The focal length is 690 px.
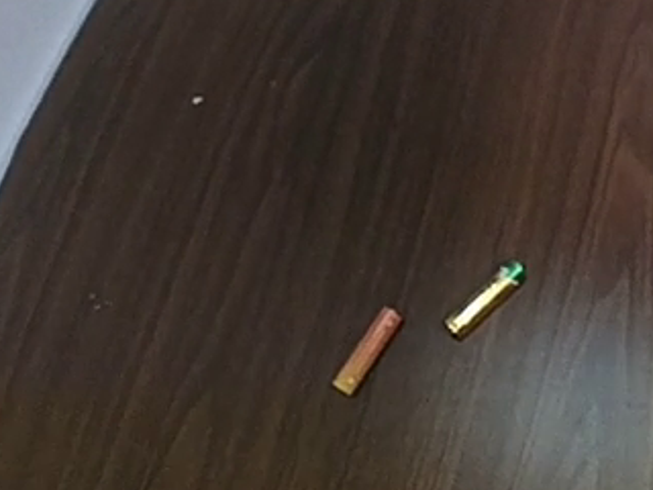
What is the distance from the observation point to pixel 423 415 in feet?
0.96

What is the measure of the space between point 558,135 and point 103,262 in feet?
0.89

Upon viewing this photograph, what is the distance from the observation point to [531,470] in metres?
0.27

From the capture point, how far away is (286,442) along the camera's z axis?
1.031 ft

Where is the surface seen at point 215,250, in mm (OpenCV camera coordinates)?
(-61, 3, 373)

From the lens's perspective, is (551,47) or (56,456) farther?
(56,456)

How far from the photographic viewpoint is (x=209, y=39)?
17.44 inches

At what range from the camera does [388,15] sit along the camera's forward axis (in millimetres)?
389

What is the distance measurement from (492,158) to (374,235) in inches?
2.73

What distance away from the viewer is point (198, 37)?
44.8 centimetres

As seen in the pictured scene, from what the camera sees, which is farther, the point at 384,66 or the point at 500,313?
the point at 384,66

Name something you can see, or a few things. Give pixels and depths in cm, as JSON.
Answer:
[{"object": "gold battery", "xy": [484, 299], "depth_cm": 29.3}, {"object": "orange battery", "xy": [368, 352], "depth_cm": 30.6}]

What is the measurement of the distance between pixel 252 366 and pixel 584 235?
0.560 ft

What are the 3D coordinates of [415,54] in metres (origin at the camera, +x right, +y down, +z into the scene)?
(0.048, -0.106, 0.370)

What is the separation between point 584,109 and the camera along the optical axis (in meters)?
0.32

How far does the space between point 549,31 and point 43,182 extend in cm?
34.6

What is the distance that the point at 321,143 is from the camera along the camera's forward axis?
37.1 centimetres

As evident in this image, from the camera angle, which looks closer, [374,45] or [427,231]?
[427,231]
